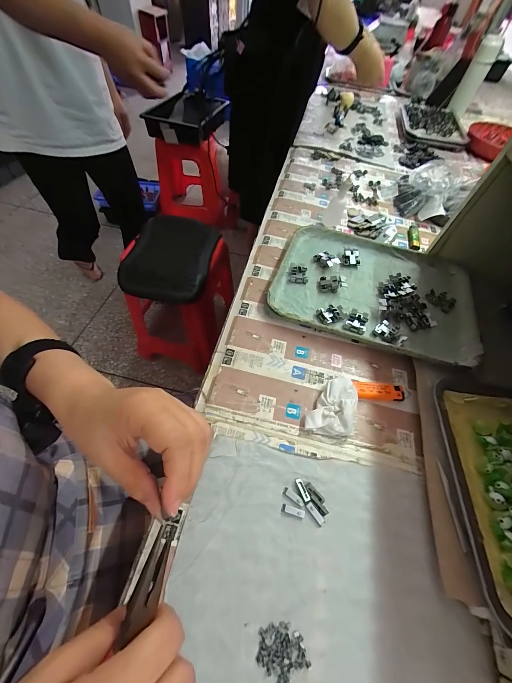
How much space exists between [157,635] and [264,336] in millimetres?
332

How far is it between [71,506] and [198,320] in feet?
3.588

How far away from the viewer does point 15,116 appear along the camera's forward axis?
70.0 cm

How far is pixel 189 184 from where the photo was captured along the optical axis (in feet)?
5.927

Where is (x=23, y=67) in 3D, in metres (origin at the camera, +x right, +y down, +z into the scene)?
(-0.551, -0.650, 0.631)

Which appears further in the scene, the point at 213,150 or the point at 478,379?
the point at 213,150

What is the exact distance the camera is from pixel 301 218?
2.011 ft

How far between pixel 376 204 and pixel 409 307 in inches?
14.42

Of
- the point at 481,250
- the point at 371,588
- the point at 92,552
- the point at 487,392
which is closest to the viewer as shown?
the point at 371,588

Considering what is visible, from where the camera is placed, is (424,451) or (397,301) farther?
(397,301)

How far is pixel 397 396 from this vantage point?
1.234ft

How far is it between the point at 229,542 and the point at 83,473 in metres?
0.203

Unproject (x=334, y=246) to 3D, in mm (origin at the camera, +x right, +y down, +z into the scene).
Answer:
(161, -195, 544)

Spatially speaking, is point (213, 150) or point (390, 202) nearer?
point (390, 202)

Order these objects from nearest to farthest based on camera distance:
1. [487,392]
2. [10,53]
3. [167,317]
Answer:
[487,392] < [10,53] < [167,317]

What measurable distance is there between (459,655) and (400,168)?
1.018 metres

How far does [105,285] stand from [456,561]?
5.161 feet

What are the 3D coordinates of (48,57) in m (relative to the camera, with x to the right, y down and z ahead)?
(-0.490, -0.667, 0.627)

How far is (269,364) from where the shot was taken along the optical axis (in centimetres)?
39.6

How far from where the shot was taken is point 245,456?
12.71 inches

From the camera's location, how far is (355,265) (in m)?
0.514

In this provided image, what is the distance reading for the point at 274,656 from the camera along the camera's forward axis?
0.235 m

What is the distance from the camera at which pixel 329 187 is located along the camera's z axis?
2.251 feet
